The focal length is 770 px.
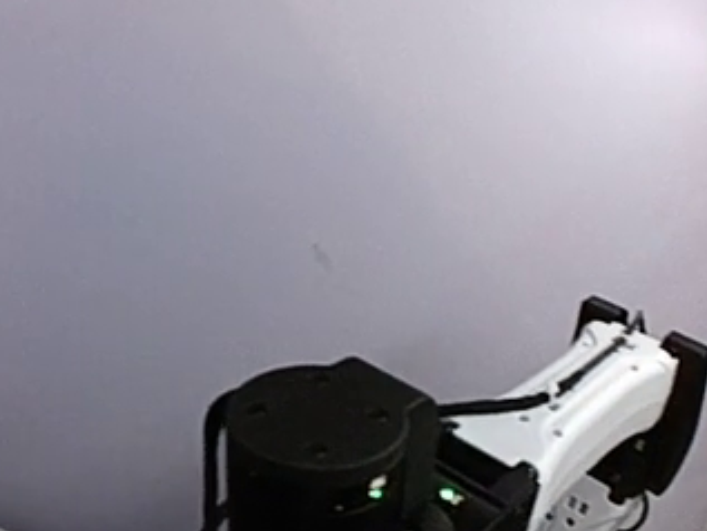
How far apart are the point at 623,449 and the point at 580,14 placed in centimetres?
41.8

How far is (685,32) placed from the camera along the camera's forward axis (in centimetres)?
68.3

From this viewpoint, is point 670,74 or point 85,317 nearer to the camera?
point 670,74

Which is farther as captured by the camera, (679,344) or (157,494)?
(157,494)

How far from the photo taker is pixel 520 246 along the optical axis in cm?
72.8

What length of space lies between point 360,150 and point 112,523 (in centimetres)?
49.7

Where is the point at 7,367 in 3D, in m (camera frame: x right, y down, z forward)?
(-0.387, 0.107, 0.794)

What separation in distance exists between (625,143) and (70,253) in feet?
1.871

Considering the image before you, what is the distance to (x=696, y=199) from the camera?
2.314 feet

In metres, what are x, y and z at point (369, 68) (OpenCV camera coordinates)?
(0.017, -0.188, 0.716)

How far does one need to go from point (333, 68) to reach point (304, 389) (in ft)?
1.721

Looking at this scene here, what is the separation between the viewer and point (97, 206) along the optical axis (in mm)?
759

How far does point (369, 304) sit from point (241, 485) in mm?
531

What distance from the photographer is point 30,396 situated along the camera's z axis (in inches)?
31.37

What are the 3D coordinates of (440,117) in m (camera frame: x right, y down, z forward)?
(0.083, -0.141, 0.718)

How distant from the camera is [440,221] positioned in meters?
0.732

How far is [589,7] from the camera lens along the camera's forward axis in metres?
0.689

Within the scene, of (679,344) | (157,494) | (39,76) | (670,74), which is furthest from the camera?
(157,494)

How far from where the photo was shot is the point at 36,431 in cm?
80.1

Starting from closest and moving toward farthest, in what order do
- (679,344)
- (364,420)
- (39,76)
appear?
(364,420)
(679,344)
(39,76)

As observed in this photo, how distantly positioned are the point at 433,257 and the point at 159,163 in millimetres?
285

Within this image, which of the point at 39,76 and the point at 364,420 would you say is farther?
the point at 39,76

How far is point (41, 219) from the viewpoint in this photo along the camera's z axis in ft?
2.512
